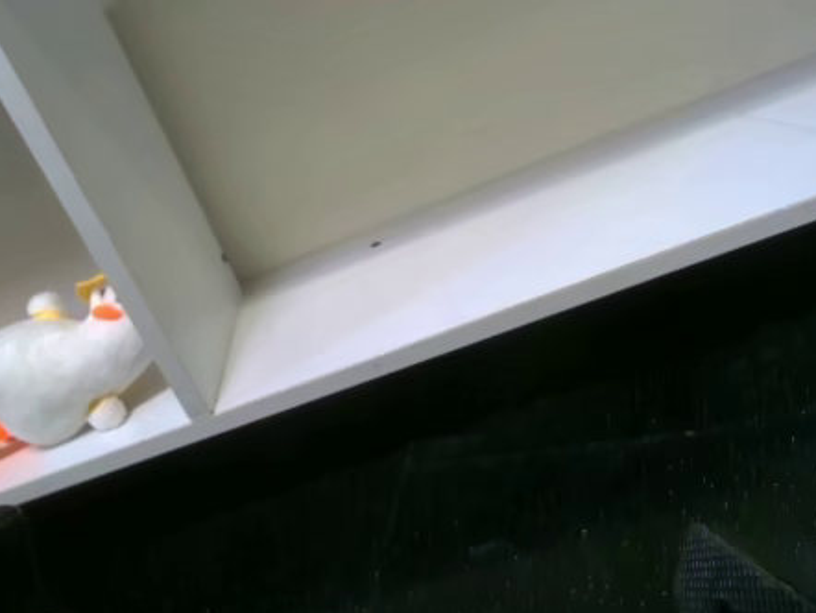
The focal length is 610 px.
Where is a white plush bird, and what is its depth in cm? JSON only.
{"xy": [60, 362], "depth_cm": 33.9}
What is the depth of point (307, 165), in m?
0.465
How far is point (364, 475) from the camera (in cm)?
37.3
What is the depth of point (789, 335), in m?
0.330
